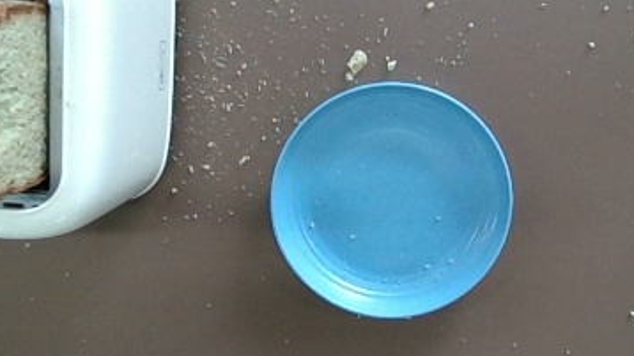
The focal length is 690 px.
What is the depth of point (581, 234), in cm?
59.0
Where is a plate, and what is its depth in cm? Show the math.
Location: (390, 186)
Edges: (271, 201), (512, 201)
Size in pixels = 512 − 271 = 241 px
Real size ≈ 19.7 cm
Distance = focal length × real size / size in pixels = 690 × 19.7 / 241 = 56.4 cm
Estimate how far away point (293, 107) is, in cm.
57.1
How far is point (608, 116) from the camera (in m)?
0.57
